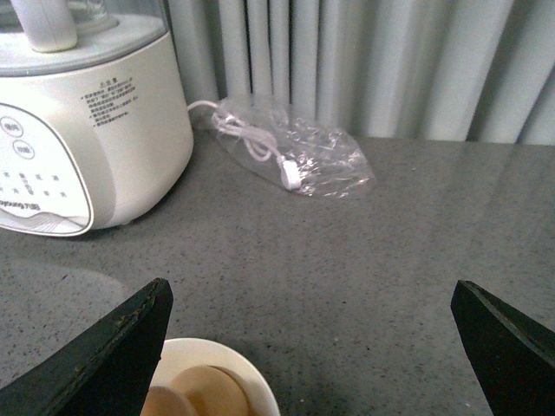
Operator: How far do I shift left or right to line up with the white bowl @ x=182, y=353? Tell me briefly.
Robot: My estimate is 0.07 m left.
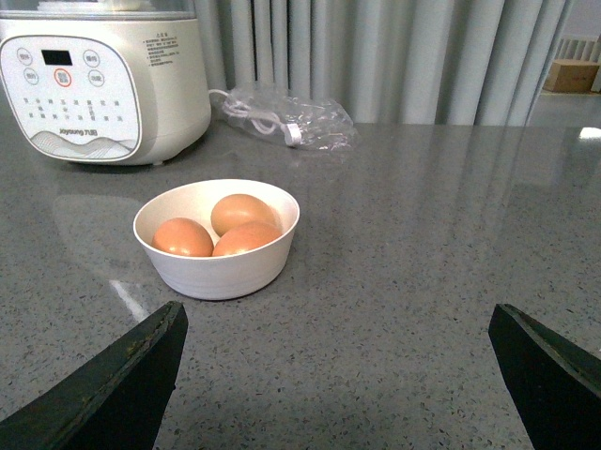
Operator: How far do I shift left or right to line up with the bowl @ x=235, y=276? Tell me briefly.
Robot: My estimate is 0.05 m left.
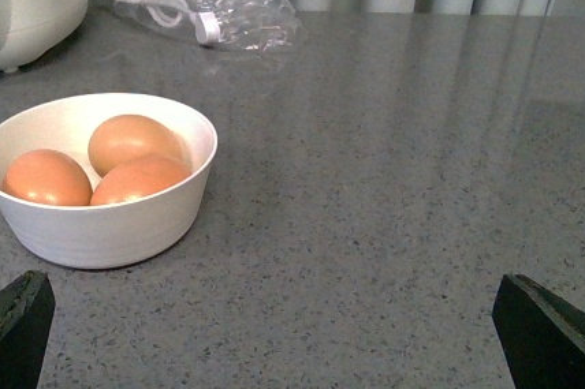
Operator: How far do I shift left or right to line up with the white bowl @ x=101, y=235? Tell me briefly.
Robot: My estimate is 0.06 m left.
